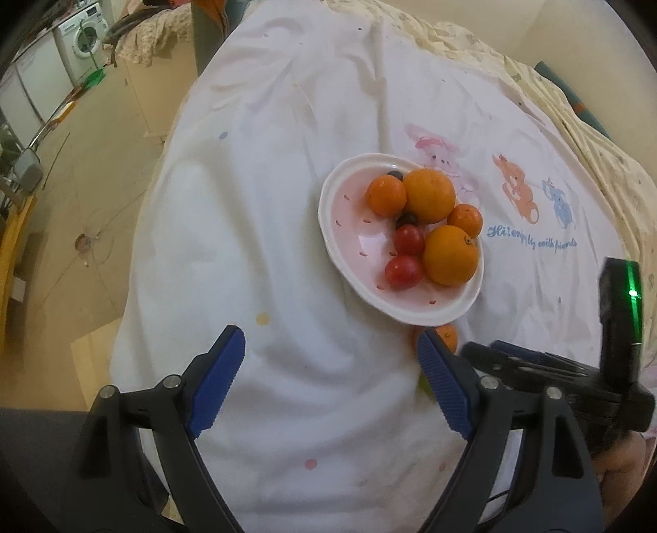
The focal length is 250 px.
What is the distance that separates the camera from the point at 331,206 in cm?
23.2

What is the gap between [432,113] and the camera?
358 millimetres

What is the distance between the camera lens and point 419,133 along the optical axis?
0.33 metres

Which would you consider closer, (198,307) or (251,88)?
(198,307)

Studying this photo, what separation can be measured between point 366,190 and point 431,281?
0.12 m

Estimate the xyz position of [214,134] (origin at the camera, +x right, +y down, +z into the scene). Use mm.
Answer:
(-119, -134, 218)

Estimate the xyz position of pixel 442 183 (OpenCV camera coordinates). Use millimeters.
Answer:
(119, -85, 242)

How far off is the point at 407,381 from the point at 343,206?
18.0 cm

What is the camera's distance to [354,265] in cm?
23.0

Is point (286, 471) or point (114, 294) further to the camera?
point (114, 294)

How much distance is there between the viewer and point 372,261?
0.795 feet

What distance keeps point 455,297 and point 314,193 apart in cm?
17.7

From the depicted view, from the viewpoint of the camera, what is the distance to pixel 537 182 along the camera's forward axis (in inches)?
14.27

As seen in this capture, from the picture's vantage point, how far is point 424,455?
0.17 m

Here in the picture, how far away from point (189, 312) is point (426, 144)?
1.182 feet

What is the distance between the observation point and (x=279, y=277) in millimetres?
196

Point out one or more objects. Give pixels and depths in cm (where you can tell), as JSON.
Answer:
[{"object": "floor", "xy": [102, 184]}, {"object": "white cloth", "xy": [287, 163], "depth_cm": 24.3}, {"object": "pink-and-white plate", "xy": [357, 254], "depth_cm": 23.9}]

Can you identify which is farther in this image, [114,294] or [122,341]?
[114,294]
